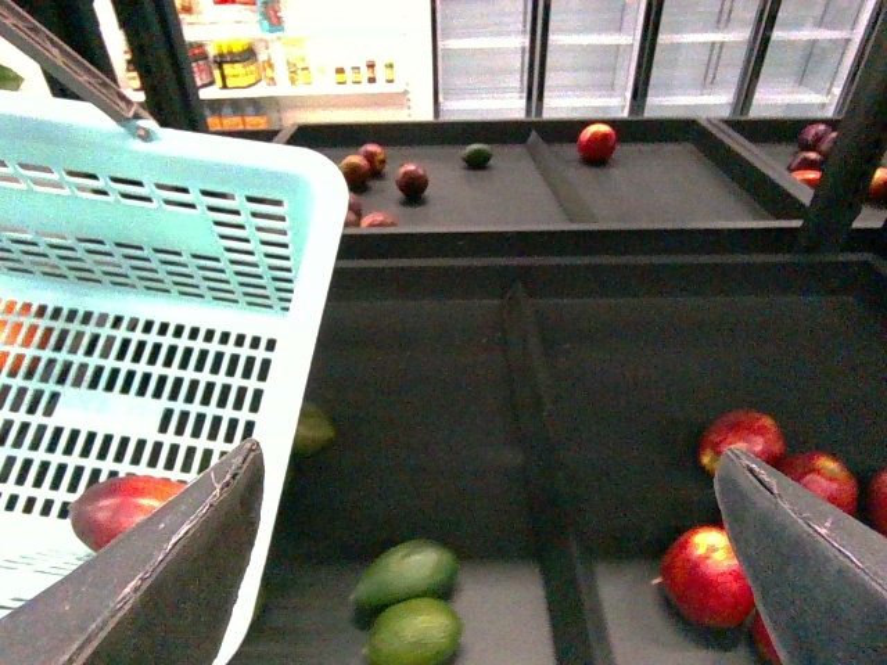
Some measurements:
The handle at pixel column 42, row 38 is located 12.4 inches from the end effector's fingertips.
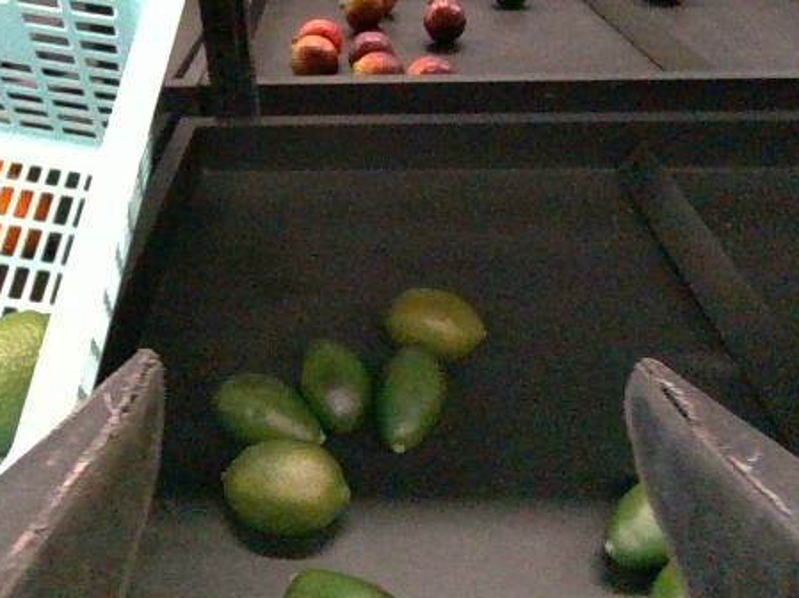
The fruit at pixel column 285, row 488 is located 17.1 inches from the end effector's fingertips.
